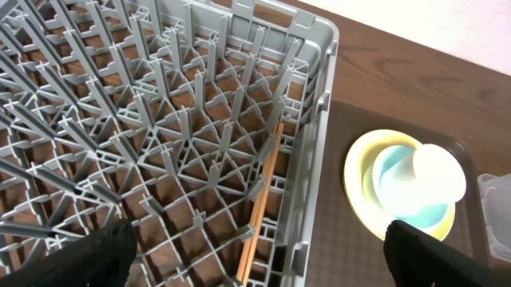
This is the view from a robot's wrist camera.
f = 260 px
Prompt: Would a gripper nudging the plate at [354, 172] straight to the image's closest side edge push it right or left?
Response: right

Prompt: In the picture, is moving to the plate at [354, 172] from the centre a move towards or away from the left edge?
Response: away from

